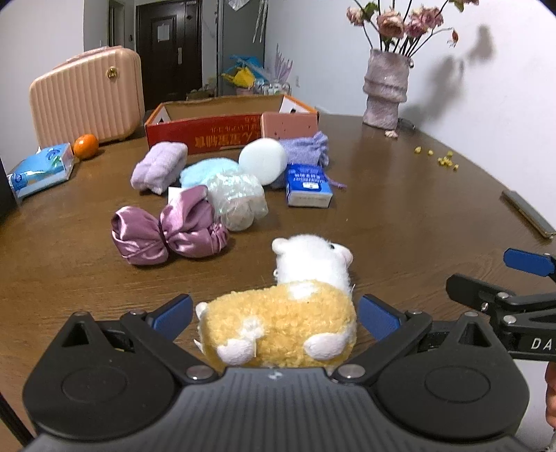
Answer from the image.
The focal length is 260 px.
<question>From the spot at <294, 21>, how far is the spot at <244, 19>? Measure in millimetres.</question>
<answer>1058</answer>
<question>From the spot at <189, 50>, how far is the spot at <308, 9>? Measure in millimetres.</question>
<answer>3236</answer>
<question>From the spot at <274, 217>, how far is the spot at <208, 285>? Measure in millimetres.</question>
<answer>119</answer>
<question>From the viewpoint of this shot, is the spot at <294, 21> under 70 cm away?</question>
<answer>no</answer>
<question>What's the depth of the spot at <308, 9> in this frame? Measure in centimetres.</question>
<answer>133.4</answer>
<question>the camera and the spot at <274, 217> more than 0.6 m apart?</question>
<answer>no</answer>
